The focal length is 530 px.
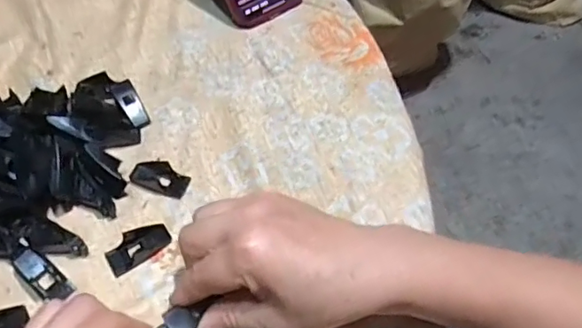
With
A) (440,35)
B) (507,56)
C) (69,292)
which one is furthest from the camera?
(507,56)

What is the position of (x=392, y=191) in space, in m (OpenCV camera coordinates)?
(0.071, 0.019, 0.370)

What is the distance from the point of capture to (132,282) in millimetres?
331

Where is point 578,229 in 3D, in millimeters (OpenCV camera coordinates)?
(639, 144, 1208)

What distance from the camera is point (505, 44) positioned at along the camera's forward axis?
1459 millimetres

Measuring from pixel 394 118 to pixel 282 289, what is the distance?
7.80 inches

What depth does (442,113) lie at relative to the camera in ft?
4.272

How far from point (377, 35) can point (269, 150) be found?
98.8 centimetres

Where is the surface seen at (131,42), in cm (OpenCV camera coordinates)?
(-14.1, -10.8, 45.5)

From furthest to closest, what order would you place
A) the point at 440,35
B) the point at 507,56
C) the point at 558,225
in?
the point at 507,56, the point at 440,35, the point at 558,225

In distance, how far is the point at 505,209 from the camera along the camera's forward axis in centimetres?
119.4

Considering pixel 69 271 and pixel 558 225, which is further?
pixel 558 225

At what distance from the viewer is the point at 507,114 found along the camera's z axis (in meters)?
1.326

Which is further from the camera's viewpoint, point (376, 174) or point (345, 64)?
point (345, 64)

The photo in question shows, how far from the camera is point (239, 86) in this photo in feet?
1.401

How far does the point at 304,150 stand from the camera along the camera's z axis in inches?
15.38

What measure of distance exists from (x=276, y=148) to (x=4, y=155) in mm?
187

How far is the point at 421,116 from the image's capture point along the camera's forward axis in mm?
1318

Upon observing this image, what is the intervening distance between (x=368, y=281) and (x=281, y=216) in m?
0.054

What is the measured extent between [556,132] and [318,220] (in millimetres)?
1162

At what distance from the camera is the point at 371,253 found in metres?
0.274

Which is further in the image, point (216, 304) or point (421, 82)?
point (421, 82)

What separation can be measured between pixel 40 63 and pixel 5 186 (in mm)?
136
